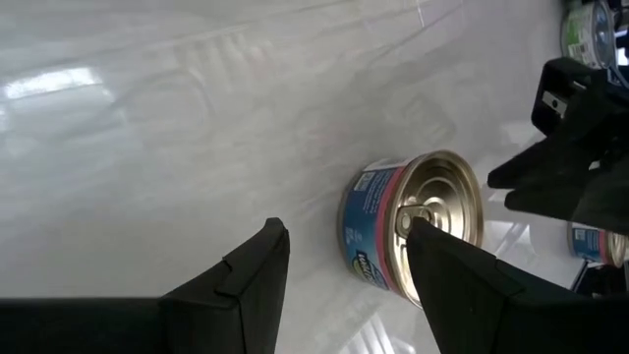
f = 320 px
Prompt: How far does the spot at column 386, row 325 lie from the point of view of this shot?
A) 21.1 centimeters
B) 36.4 centimeters
Response: A

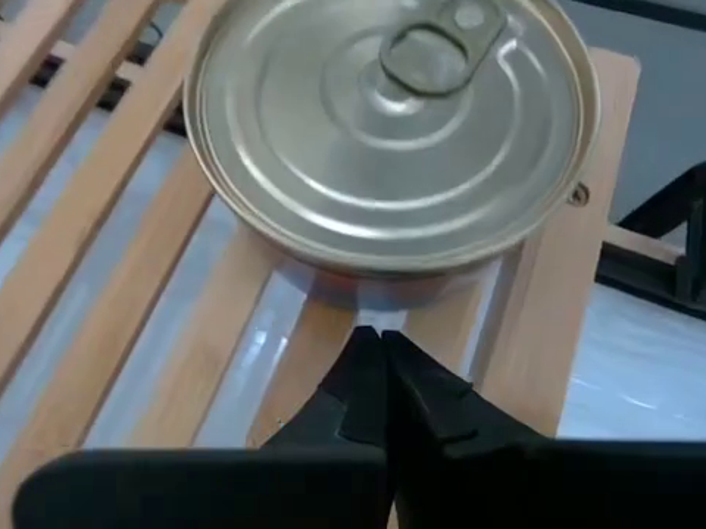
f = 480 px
Prompt: How far does the spot at column 514, row 87 lie from the point of view of this shot?
A) 2.4 centimeters
B) 5.2 centimeters
C) 11.2 centimeters
D) 24.1 centimeters
Response: C

